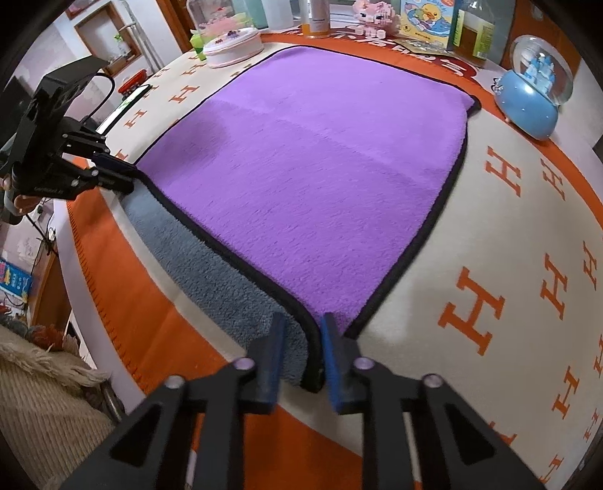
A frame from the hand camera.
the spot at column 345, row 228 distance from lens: 0.144 m.
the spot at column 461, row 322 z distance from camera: 0.118 m.
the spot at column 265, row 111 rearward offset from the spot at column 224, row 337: 0.058 m.
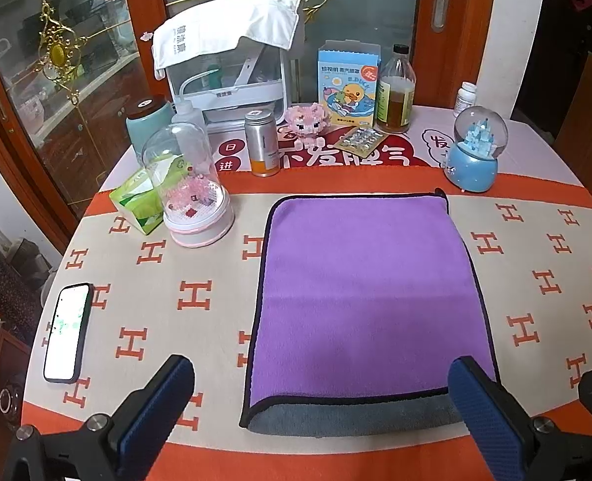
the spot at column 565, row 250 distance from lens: 0.383 m.
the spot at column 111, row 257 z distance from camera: 0.436 m.
